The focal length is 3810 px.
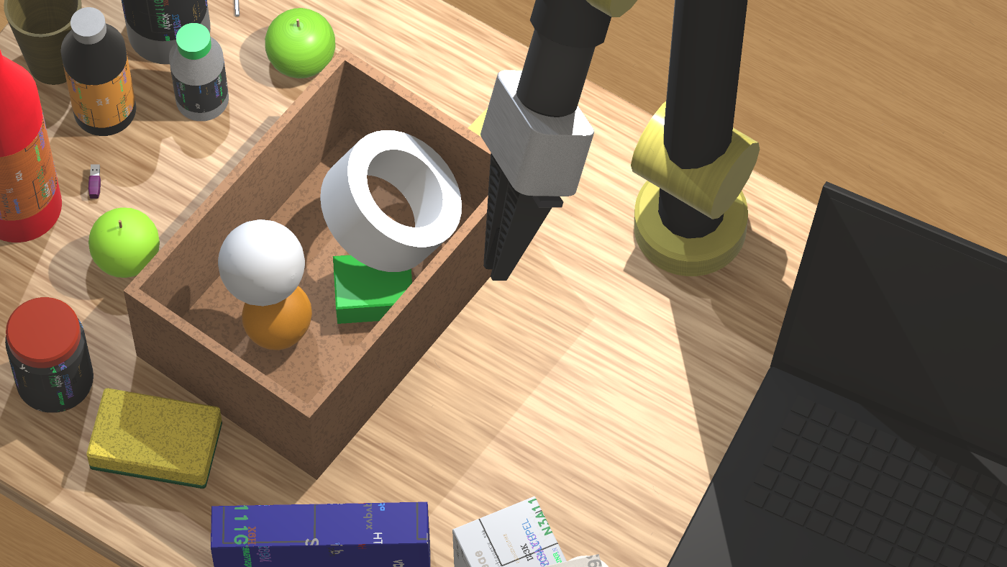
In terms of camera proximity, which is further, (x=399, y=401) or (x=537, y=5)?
(x=399, y=401)

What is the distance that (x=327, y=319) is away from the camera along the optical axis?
332.6 centimetres

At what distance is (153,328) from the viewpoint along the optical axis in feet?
10.602

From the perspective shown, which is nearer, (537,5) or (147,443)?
(537,5)

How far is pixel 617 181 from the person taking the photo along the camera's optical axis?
339.3 centimetres

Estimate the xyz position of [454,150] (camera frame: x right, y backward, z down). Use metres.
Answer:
(-0.042, -3.309, -0.115)

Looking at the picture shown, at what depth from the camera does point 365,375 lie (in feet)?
10.534

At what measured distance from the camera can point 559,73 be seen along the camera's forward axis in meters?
2.812

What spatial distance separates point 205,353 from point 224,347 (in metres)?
0.119

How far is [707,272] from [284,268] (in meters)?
0.385

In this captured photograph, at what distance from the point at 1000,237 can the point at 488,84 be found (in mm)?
1056

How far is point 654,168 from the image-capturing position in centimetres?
323.8

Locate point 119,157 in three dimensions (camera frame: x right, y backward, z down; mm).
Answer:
(-344, -3409, -113)

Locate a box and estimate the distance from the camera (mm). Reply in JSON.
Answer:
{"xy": [321, 535], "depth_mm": 3134}

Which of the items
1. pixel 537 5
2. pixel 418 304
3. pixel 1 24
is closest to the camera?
pixel 537 5

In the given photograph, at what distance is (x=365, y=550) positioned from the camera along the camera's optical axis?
10.302 feet

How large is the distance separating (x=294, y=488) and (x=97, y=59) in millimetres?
416

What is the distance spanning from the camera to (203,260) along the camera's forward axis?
329.6cm
